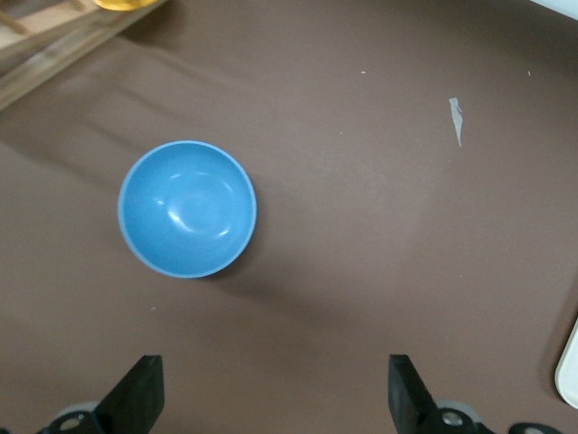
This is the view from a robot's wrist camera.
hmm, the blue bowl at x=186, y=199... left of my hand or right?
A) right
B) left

B

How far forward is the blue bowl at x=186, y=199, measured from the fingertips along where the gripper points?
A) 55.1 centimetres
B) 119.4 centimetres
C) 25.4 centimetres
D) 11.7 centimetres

C

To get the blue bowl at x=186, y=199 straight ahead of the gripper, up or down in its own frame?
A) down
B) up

B

